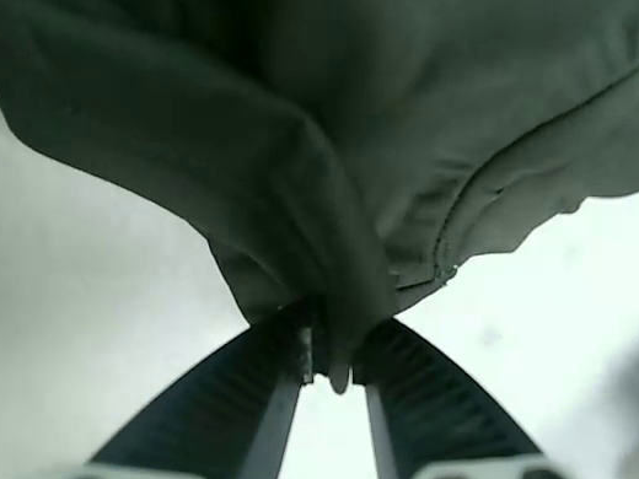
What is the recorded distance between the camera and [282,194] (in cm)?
13.8

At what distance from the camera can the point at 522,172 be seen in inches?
5.26

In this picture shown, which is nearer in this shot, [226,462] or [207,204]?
[226,462]

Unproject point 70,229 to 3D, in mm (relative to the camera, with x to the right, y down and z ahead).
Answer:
(-71, -3, 166)

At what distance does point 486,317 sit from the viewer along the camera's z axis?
0.17 m

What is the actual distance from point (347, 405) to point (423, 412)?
9.4 cm

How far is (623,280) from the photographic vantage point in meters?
0.16

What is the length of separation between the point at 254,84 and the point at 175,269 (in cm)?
6.5

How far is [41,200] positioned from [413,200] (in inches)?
4.13

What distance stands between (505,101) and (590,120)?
0.070 ft

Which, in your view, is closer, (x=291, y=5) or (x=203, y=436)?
(x=203, y=436)

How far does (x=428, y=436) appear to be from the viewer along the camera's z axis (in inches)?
3.43

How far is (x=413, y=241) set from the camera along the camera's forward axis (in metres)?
0.14

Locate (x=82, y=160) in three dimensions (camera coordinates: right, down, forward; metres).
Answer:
(-0.059, -0.020, 0.143)

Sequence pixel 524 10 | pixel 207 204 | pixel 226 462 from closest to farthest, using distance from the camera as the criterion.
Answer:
pixel 226 462 → pixel 524 10 → pixel 207 204

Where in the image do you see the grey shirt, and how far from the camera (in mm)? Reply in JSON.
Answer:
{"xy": [323, 89], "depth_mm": 130}

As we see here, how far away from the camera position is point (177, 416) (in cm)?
9.4

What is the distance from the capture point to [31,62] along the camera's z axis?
0.13m
